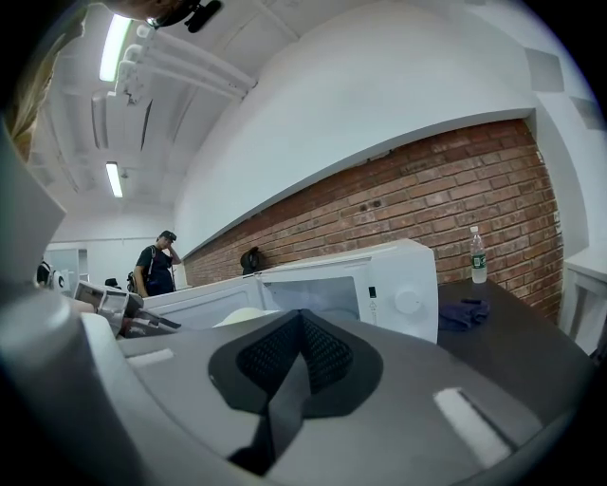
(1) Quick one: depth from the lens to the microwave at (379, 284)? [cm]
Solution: Estimated at 22.3 centimetres.
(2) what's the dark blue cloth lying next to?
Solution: It's on the dark tabletop next to the white microwave.
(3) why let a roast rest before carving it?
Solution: so it keeps more of its juices
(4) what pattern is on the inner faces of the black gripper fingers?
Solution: a grid of small dimples
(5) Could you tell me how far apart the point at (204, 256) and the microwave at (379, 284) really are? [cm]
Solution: I get 252.2 centimetres.
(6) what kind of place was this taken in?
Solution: An indoor room with white walls, a brick section and long ceiling lights.
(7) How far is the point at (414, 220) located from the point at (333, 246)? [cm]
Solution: Close to 44.1 centimetres.
